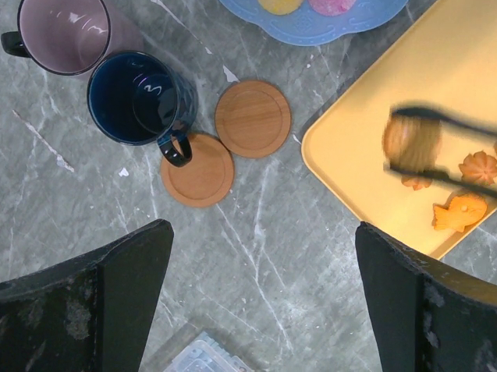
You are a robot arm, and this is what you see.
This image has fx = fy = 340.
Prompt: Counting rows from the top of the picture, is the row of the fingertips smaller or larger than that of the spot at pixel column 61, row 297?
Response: The row number is smaller for the fingertips.

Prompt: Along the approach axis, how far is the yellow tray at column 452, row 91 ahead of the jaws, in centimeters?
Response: 24.7 centimeters forward.

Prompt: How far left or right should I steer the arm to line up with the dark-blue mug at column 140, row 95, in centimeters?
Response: I'd say 15.5 centimeters left.

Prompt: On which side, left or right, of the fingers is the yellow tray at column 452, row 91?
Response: Easy: right.

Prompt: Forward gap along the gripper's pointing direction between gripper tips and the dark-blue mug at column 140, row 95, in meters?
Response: The dark-blue mug at column 140, row 95: 0.251 meters.

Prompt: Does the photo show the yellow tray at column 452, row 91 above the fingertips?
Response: Yes.

